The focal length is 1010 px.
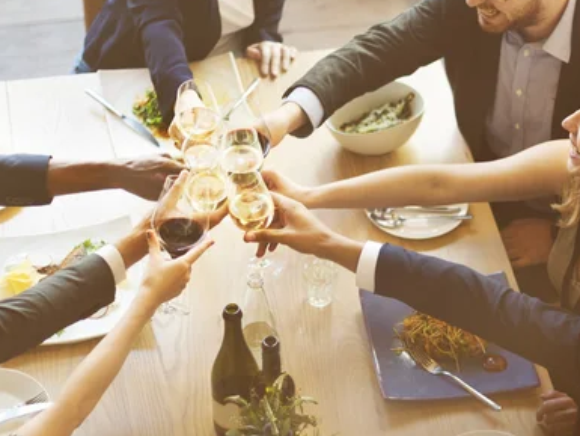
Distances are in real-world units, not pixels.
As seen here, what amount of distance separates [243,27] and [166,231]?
108cm

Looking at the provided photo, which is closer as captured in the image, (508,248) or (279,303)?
(279,303)

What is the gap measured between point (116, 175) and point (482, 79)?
982mm

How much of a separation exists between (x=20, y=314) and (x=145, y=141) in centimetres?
70

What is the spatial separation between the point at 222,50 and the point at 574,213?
1.29 m

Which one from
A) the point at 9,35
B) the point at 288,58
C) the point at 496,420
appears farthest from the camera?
the point at 9,35

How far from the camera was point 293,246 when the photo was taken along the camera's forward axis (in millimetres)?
2095

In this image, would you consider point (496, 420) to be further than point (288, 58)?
No

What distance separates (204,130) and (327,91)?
36 cm

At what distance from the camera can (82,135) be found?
250cm

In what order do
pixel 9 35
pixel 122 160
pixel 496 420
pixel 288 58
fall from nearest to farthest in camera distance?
pixel 496 420
pixel 122 160
pixel 288 58
pixel 9 35

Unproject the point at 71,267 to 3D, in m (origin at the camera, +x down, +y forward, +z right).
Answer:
(0.10, 1.97, -0.43)

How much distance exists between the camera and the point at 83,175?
2.28 meters

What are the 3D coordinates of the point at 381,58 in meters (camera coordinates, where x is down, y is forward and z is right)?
(-0.40, 2.51, 0.23)

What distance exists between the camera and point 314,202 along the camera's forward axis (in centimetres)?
226

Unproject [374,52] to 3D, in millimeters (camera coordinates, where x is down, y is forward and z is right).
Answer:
(-412, 2516, 210)

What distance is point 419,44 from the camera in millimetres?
2554

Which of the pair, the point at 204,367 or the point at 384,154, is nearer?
the point at 204,367

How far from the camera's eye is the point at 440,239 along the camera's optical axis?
2261 millimetres

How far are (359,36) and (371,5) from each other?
1893 mm

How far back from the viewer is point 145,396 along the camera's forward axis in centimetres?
196

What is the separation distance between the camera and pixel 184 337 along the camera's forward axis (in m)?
2.06

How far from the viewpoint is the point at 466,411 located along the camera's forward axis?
76.9 inches
